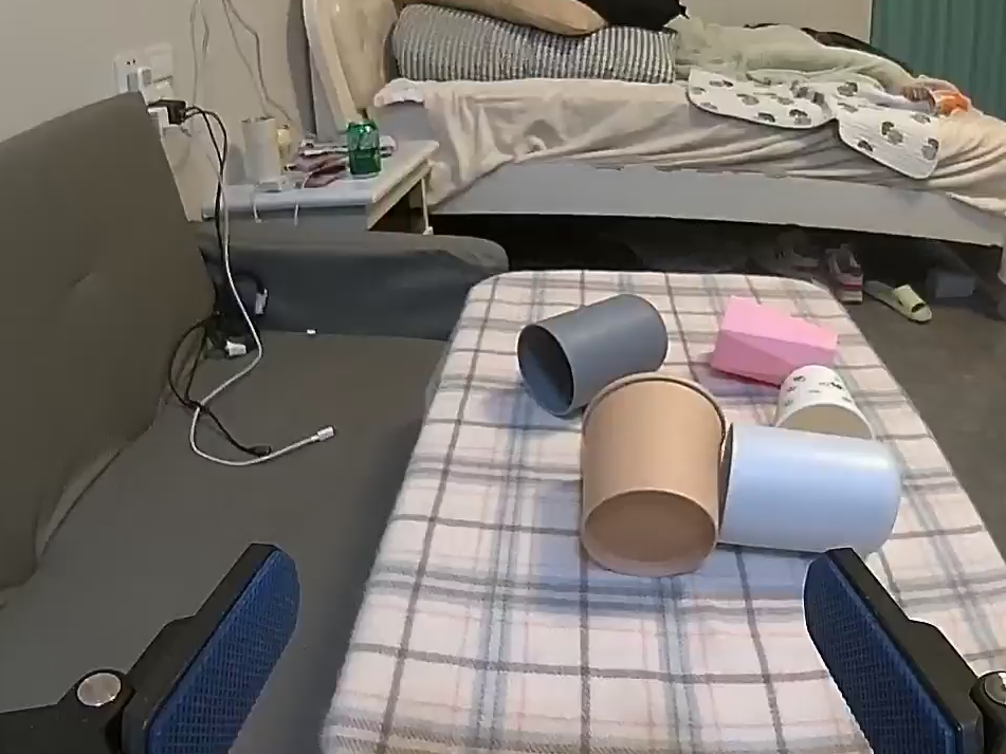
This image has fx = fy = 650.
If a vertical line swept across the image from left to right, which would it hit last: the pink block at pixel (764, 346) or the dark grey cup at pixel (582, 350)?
the pink block
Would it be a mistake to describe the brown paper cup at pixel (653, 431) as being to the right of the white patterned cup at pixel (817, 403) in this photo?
yes
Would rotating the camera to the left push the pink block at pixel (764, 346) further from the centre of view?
yes
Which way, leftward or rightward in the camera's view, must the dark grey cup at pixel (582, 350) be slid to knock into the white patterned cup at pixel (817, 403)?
rightward
